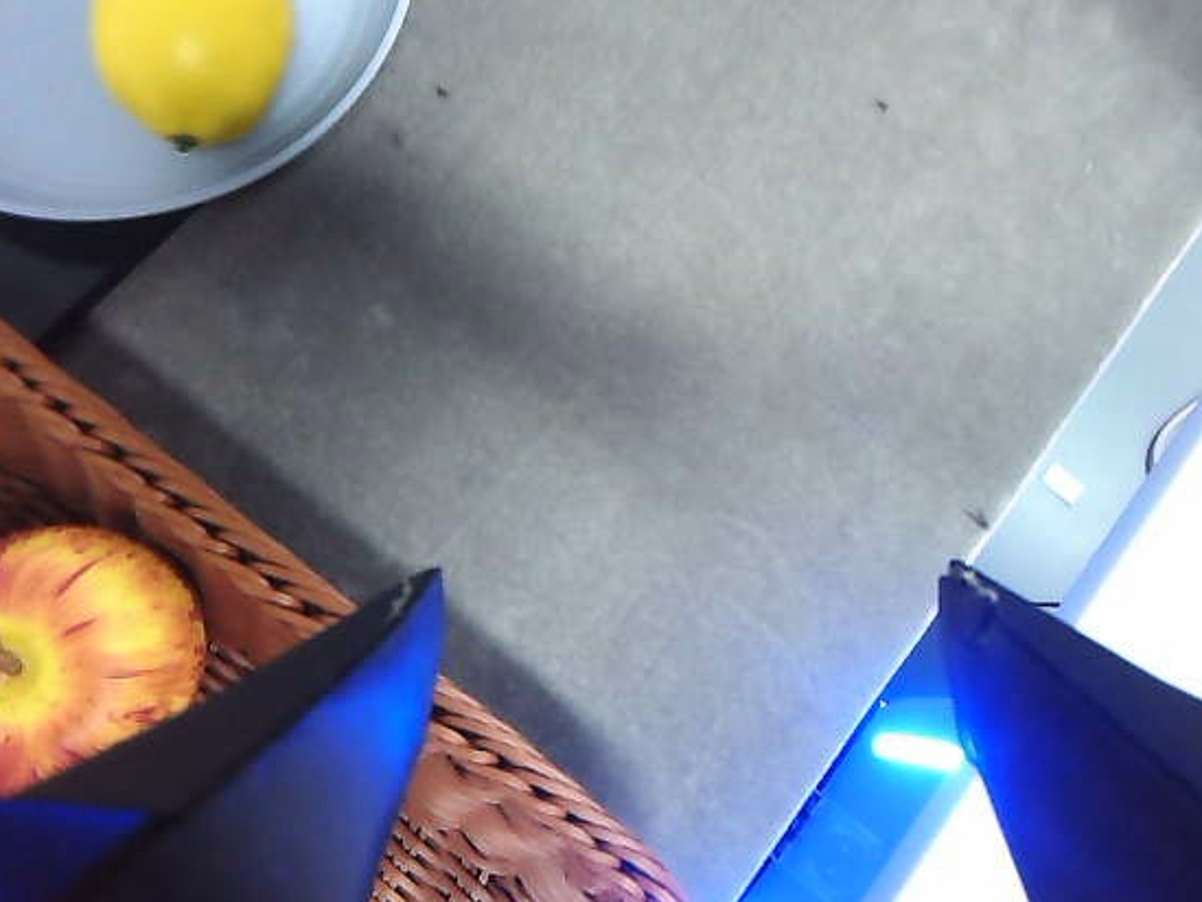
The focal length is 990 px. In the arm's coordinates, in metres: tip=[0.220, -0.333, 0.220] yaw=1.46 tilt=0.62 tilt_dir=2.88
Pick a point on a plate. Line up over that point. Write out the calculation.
Plate: pixel (353, 3)
Spot straight below the gripper: (633, 637)
Offset right in the picture ≈ -0.102 m
Offset up in the picture ≈ 0.221 m
Picture right, in the arm's axes = (cos(yaw), sin(yaw)) = (cos(1.46), sin(1.46)) = (0.111, 0.994)
Picture up, in the arm's axes = (-sin(yaw), cos(yaw)) = (-0.994, 0.111)
Move = offset right × picture right + offset up × picture up = -0.102 × (0.111, 0.994) + 0.221 × (-0.994, 0.111) = (-0.231, -0.077) m
Goal = tip + move = (0.220, -0.333) + (-0.231, -0.077) = (-0.011, -0.410) m
Length of the move = √((-0.231)² + (-0.077)²) = 0.243 m
Lined up before moving (within 0.02 m)? 0.243 ≥ 0.02, so no
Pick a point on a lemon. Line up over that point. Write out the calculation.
Lemon: pixel (189, 18)
Spot straight below the gripper: (633, 637)
Offset right in the picture ≈ -0.137 m
Offset up in the picture ≈ 0.180 m
Picture right, in the arm's axes = (cos(yaw), sin(yaw)) = (cos(1.46), sin(1.46)) = (0.111, 0.994)
Picture up, in the arm's axes = (-sin(yaw), cos(yaw)) = (-0.994, 0.111)
Move = offset right × picture right + offset up × picture up = -0.137 × (0.111, 0.994) + 0.180 × (-0.994, 0.111) = (-0.194, -0.116) m
Goal = tip + move = (0.220, -0.333) + (-0.194, -0.116) = (0.026, -0.449) m
Length of the move = √((-0.194)² + (-0.116)²) = 0.226 m
Lined up before moving (within 0.02 m)? 0.226 ≥ 0.02, so no
